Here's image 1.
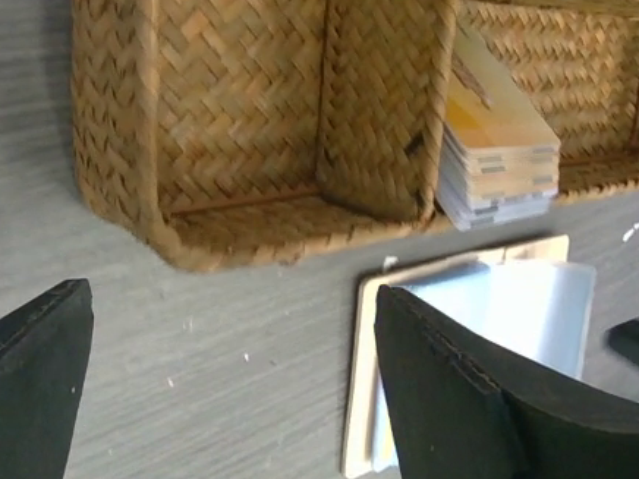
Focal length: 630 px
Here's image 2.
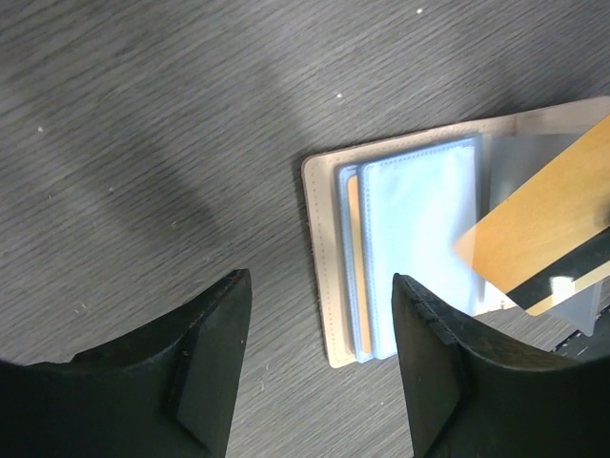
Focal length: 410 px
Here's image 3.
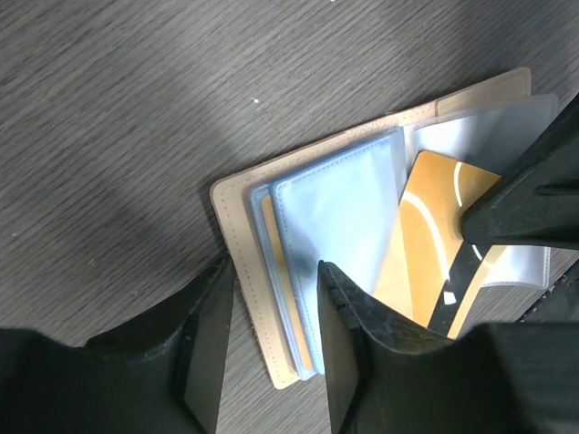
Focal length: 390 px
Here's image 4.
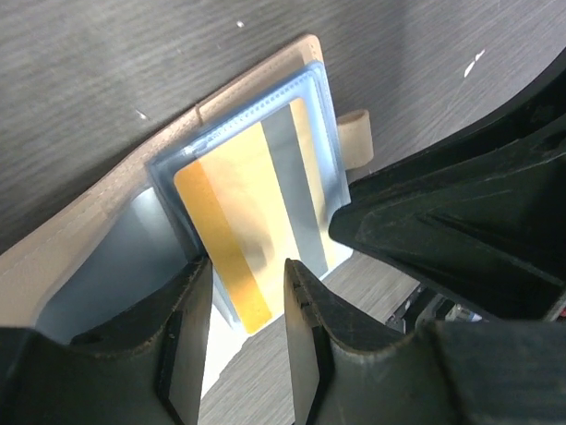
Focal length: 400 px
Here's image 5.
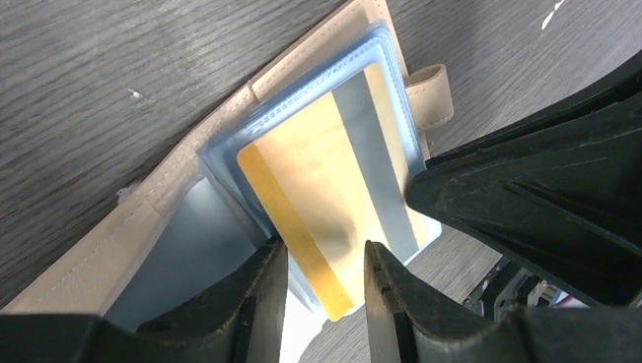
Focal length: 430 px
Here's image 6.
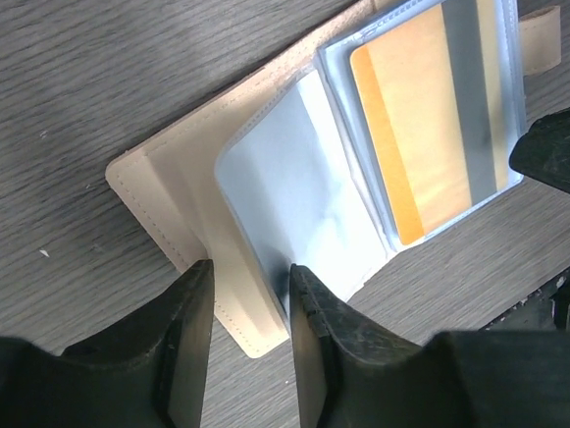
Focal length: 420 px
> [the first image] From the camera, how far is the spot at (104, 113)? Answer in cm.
15.9 centimetres
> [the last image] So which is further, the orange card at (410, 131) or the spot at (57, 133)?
the orange card at (410, 131)
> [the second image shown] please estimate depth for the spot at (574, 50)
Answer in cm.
18.5 centimetres
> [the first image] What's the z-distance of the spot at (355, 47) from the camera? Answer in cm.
23.0 centimetres
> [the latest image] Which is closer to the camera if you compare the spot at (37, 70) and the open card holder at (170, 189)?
the spot at (37, 70)
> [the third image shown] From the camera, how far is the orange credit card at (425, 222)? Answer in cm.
18.0 centimetres
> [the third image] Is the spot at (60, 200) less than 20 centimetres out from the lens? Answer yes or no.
yes
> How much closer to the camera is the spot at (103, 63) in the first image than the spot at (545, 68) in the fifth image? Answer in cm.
9.3 centimetres
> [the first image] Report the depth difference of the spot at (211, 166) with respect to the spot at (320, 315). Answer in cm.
-5.5 centimetres
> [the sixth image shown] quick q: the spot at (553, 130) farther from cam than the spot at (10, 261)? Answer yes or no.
yes
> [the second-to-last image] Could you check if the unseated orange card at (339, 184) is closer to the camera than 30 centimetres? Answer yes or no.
yes
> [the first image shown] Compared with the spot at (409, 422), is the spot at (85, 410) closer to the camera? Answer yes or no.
no
